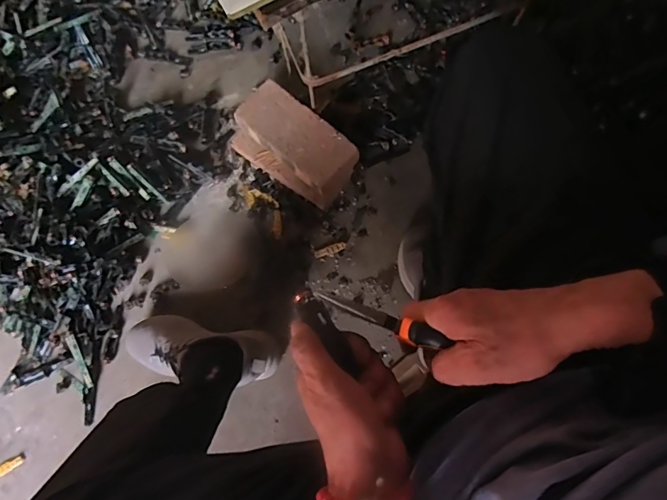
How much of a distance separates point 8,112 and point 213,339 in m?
0.608

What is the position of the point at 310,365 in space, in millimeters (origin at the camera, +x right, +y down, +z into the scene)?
(-16, 77, 295)

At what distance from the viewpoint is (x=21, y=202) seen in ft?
2.642

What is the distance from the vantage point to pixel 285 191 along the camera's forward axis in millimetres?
836

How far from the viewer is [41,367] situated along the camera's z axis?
2.524 ft

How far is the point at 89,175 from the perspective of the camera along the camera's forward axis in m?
0.808

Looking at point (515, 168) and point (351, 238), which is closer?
point (515, 168)

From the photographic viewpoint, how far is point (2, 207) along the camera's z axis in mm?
810

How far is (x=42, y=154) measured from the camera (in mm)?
813

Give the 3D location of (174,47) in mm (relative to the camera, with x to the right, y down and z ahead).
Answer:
(-324, -413, 904)

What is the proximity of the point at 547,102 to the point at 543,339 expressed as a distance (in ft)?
0.770

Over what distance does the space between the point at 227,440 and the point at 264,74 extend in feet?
2.286

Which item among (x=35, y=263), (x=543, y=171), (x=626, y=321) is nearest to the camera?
(x=626, y=321)

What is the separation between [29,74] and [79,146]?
0.182 meters

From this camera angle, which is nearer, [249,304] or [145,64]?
[249,304]

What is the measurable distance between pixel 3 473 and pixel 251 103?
74.9cm

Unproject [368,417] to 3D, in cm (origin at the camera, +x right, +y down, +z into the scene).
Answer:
(2.2, 10.6, 28.1)

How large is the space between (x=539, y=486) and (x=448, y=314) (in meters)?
0.110

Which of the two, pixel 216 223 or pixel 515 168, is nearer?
pixel 515 168

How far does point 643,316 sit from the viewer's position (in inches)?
10.23

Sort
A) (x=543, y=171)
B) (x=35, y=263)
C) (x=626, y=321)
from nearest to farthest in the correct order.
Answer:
1. (x=626, y=321)
2. (x=543, y=171)
3. (x=35, y=263)

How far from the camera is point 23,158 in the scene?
0.807m

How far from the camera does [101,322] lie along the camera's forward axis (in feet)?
2.583
